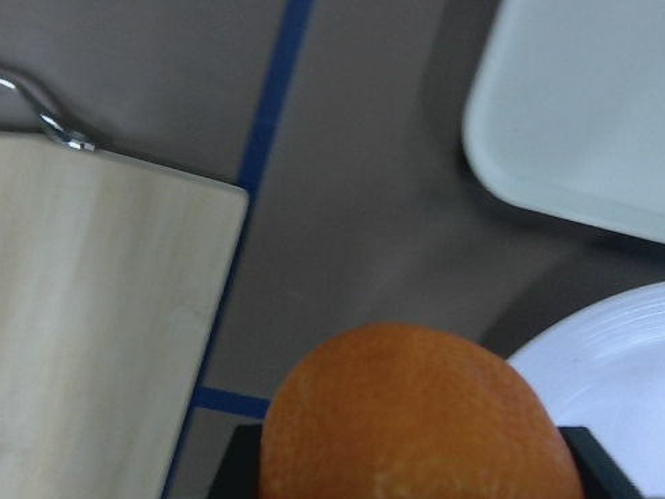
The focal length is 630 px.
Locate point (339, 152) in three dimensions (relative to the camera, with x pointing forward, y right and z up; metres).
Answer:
(0.248, 0.003, 0.038)

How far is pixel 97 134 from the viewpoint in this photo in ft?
0.78

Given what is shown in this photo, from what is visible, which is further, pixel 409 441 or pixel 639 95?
pixel 639 95

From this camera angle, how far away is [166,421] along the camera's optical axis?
26.4cm

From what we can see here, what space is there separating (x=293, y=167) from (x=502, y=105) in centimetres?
8.6

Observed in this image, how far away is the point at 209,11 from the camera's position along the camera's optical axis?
0.756 feet

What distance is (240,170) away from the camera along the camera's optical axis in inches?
9.72

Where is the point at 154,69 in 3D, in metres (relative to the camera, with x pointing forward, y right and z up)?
(0.234, -0.066, 0.067)

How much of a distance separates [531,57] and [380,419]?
17.9 centimetres

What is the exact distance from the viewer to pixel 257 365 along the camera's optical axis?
0.27 m

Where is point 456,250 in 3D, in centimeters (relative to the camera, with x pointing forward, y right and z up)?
(26.0, 5.2, 0.0)

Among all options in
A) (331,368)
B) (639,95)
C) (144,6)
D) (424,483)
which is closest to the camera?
(424,483)

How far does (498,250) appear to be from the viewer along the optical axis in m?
0.26

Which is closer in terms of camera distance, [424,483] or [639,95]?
[424,483]

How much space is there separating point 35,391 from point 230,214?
0.335 feet

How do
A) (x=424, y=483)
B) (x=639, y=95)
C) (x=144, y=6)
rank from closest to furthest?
1. (x=424, y=483)
2. (x=144, y=6)
3. (x=639, y=95)

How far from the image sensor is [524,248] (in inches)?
10.31

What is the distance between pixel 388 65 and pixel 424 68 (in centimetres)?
1.4

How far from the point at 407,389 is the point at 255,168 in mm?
147

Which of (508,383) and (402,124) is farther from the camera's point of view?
(402,124)

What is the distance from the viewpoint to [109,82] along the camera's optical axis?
0.23 m

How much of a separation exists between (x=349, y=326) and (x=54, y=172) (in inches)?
5.05

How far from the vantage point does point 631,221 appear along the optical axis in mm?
258
